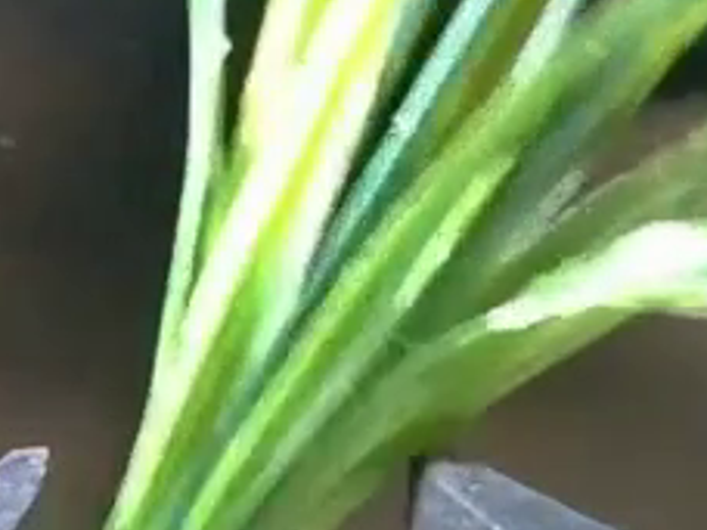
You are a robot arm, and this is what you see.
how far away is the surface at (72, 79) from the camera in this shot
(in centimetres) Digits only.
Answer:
11.7
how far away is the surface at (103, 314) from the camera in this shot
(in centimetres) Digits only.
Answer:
12.4
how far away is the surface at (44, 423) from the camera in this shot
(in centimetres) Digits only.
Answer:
12.7
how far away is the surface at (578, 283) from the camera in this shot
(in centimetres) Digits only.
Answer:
9.8
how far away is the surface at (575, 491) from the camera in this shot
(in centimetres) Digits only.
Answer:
13.9
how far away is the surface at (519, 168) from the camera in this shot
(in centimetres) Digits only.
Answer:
9.9
